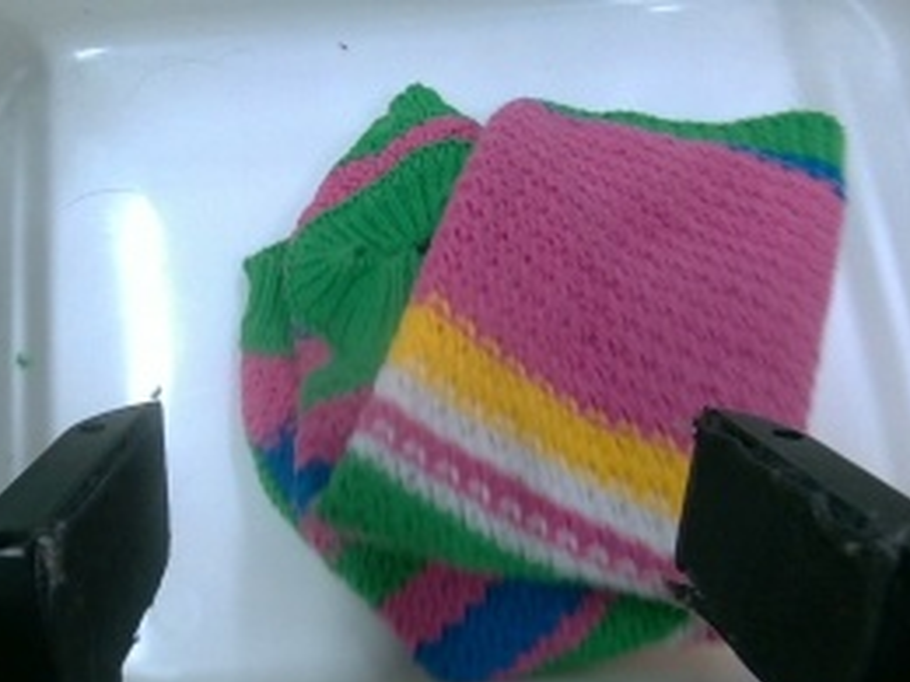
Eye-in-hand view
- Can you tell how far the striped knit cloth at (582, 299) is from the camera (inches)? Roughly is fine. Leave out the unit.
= 7
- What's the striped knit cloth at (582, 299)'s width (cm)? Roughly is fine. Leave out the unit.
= 13
